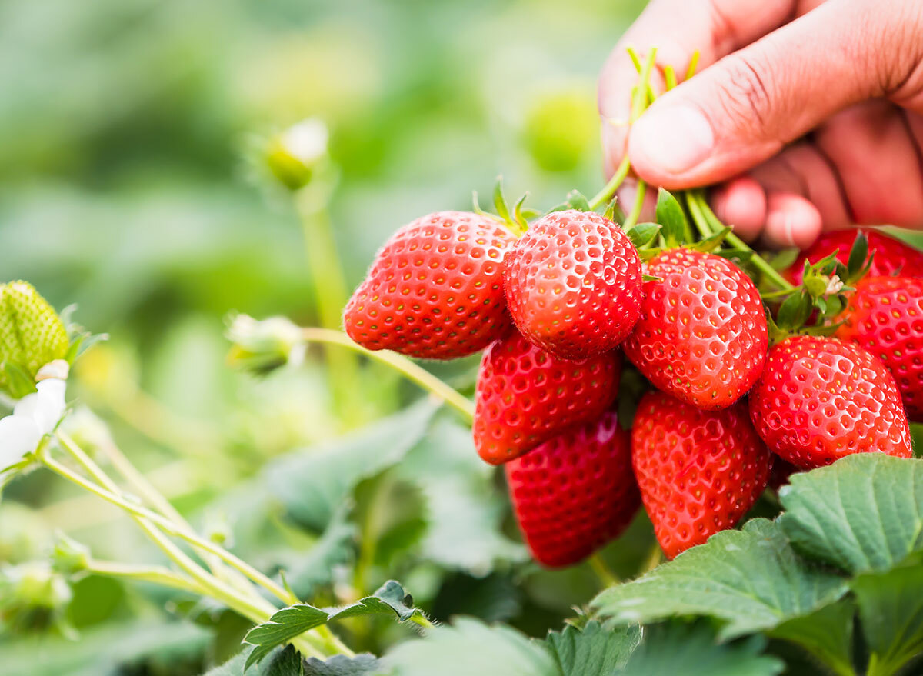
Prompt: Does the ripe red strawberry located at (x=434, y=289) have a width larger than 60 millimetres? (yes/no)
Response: no

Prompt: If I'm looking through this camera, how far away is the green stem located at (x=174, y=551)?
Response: 286 millimetres

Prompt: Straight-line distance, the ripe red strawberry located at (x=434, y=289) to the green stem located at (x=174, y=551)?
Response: 82 millimetres

